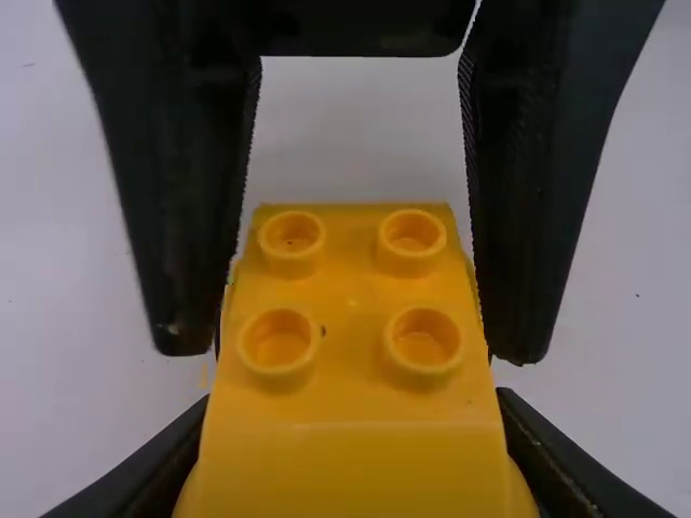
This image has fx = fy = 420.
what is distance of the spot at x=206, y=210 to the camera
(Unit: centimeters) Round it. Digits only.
7

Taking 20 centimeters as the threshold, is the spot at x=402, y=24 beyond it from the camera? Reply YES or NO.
NO.

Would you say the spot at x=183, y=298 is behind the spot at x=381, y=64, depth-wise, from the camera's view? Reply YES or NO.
NO.

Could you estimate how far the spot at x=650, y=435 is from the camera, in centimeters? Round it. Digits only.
10

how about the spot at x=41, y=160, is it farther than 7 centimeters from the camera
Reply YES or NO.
YES.

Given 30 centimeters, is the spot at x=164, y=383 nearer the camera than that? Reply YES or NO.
YES.

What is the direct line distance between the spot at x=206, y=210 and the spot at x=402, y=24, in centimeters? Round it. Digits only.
7

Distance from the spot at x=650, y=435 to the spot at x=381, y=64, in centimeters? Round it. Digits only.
20

